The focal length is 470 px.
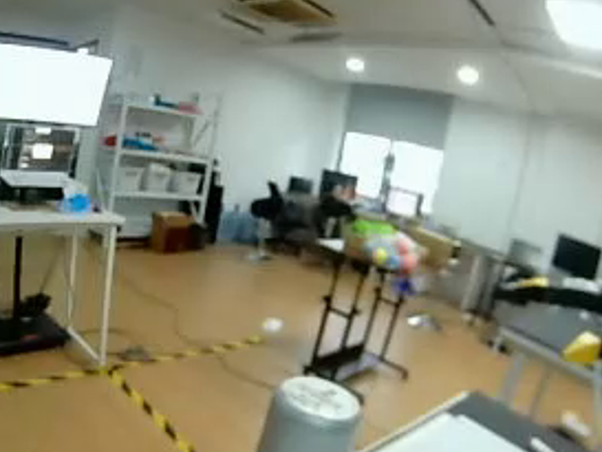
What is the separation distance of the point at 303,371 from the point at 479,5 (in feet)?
9.40

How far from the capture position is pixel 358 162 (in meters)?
6.03

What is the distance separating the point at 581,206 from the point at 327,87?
3453mm

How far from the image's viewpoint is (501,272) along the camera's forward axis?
14.870 feet

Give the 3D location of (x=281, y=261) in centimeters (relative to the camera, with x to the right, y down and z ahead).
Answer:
(-22.3, 39.9, 528.3)

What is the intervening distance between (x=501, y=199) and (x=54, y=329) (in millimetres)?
4495

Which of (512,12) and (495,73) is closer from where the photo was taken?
(512,12)

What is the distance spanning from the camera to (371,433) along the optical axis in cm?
206.0

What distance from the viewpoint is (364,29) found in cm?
427.4

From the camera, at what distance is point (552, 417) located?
261.6cm

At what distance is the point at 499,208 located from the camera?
4846mm

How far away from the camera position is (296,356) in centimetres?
274.2

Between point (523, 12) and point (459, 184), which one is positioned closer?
point (523, 12)

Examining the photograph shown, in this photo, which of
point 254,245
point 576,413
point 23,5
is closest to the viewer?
point 576,413

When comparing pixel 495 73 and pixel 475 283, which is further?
pixel 475 283

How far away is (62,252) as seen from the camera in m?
3.98

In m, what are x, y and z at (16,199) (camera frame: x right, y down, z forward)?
(-1.321, -0.181, 1.924)

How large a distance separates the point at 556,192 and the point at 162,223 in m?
4.08

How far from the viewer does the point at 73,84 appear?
6.403 feet

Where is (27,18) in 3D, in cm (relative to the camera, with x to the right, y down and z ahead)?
(-294.1, -258.6, 436.2)

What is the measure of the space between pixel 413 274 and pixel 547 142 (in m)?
3.37

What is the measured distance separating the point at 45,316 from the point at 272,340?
1.40 metres

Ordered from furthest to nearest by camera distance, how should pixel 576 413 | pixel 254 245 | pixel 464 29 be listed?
pixel 254 245 > pixel 464 29 > pixel 576 413
